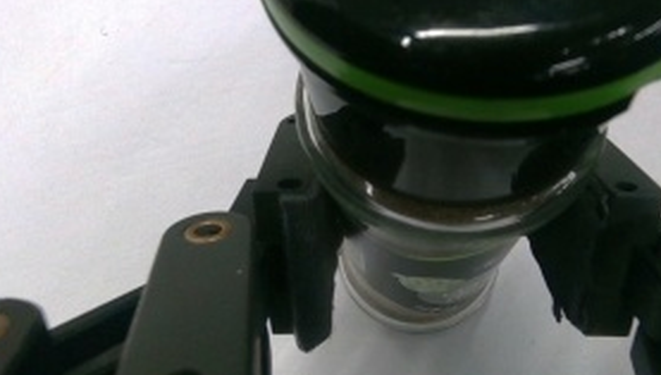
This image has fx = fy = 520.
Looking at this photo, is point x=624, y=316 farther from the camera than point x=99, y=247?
no
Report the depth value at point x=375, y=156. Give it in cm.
5.3 centimeters
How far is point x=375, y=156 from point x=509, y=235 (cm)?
2.0 centimeters
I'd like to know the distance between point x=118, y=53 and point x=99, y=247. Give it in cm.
6.7 centimeters
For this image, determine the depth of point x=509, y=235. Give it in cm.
6.0 centimeters
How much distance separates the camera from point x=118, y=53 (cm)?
18.0 centimeters
